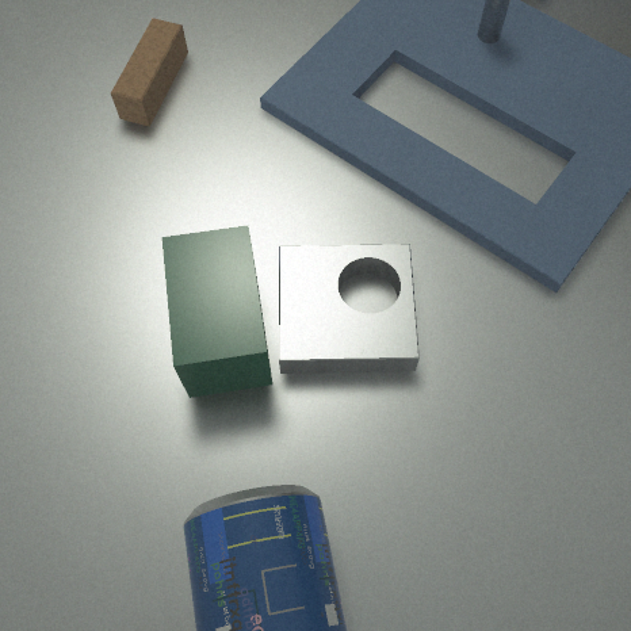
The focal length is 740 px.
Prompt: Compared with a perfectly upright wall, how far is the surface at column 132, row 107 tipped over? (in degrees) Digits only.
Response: 0

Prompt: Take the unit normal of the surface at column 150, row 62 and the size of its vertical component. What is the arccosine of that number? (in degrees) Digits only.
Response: 1

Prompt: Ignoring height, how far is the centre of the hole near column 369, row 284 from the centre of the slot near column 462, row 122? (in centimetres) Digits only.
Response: 11

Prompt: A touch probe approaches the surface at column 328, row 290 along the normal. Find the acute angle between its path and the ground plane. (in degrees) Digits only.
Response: 90

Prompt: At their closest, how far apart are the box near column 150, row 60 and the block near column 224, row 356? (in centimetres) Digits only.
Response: 9

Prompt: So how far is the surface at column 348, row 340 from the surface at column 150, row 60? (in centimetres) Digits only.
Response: 19

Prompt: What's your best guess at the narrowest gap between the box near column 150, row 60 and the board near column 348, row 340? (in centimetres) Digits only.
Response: 11

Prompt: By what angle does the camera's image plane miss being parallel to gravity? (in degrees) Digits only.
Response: 65

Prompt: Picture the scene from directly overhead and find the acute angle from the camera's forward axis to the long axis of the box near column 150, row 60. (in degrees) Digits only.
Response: 19

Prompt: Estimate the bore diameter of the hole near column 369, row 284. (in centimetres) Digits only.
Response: 3

